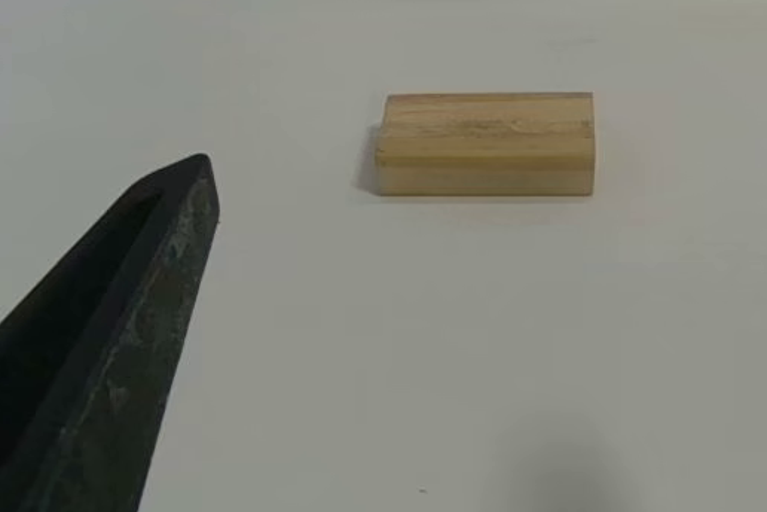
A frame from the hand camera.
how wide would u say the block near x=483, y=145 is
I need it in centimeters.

It's about 3.1 cm across.

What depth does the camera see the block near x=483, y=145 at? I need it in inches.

10.7 in or so.

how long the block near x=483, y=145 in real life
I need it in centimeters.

Best guess, 6.4 cm.

